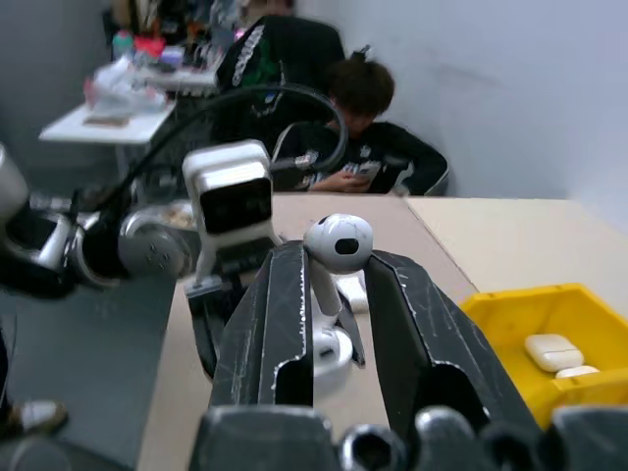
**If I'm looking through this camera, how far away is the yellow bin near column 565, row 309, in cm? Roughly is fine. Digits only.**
41

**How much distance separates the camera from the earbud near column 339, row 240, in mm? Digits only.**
93

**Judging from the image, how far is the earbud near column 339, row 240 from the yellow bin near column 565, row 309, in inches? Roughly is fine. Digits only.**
17

